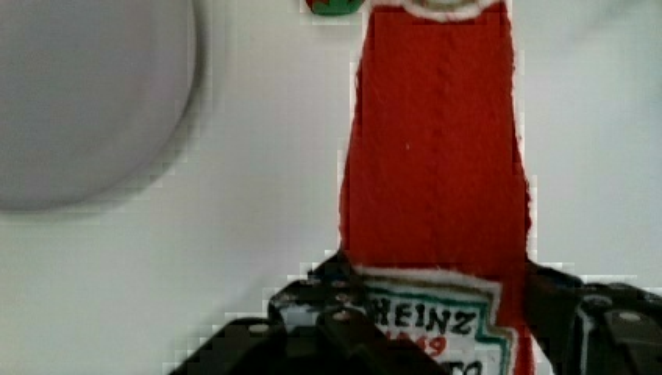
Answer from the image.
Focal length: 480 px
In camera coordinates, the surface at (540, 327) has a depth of 142 mm.
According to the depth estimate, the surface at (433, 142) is 148 mm from the camera.
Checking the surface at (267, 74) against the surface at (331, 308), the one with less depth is the surface at (331, 308).
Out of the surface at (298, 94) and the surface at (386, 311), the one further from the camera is the surface at (298, 94).
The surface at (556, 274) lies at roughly 142 mm from the camera.
